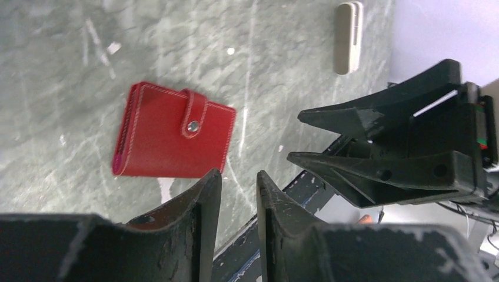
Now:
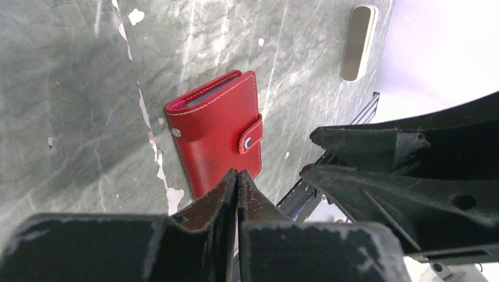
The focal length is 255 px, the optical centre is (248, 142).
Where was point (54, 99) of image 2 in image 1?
[61, 110]
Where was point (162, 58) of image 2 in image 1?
[138, 74]
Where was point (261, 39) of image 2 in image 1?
[231, 48]
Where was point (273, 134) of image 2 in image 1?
[260, 129]
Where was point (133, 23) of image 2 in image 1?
[112, 53]
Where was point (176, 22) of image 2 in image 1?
[147, 47]
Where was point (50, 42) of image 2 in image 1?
[55, 73]
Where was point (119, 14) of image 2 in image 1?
[101, 48]
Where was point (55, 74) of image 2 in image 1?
[60, 93]
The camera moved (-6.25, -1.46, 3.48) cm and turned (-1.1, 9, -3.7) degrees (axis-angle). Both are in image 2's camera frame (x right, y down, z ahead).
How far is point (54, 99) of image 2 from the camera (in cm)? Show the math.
Match in image 1: (61, 110)
Lens distortion: small
With the camera's turn undone = (61, 110) rotated by (1.1, -9, 3.7) degrees = (-7, 85)
Disparity in x = -7 - 54 = -61 px
Pixels from centre = -7 - 248 = -255 px
Depth = (focal length * move right - pixels from centre * move ahead) / disparity = (255 * (-6.25) - (-255) * 3.48) / (-61) = (-1593.75 - (-887.4)) / (-61) = -706.35 / (-61) = 11.6 cm
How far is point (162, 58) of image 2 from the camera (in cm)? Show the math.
Match in image 1: (138, 74)
Lens distortion: small
With the camera's turn undone = (138, 74) rotated by (1.1, -9, 3.7) degrees = (91, 54)
Disparity in x = 91 - 162 = -71 px
Pixels from centre = 91 - 248 = -157 px
Depth = (focal length * move right - pixels from centre * move ahead) / disparity = (255 * (-6.25) - (-157) * 3.48) / (-71) = (-1593.75 - (-546.36)) / (-71) = -1047.39 / (-71) = 14.8 cm
